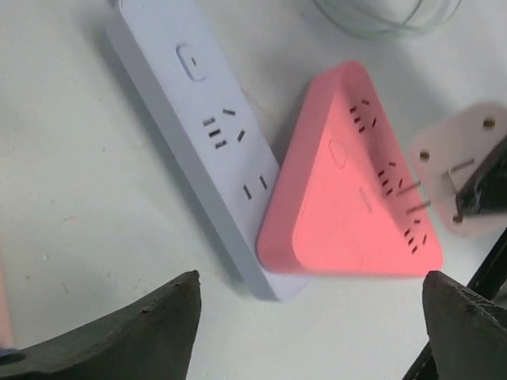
<question>If the picture were flipped upside down, would the lavender power strip at (203, 122) be above the coral triangular power strip at (348, 189)?</question>
<answer>No.</answer>
<question>Would pulling the plug at (474, 164) to the right bring it closer to the centre of the photo?</question>
<answer>No.</answer>
<question>From the camera's view, which of left or right makes the statement 'the coral triangular power strip at (348, 189) lies to the ___ of the lavender power strip at (203, 122)' untrue?</question>
<answer>Left.</answer>
<question>Which border of the frame, right or left, lies nearest the coral triangular power strip at (348, 189)?</question>
<answer>Right.</answer>
<question>If the lavender power strip at (203, 122) got shoved away from the plug at (474, 164), would it move to the right from the camera's view?</question>
<answer>No.</answer>
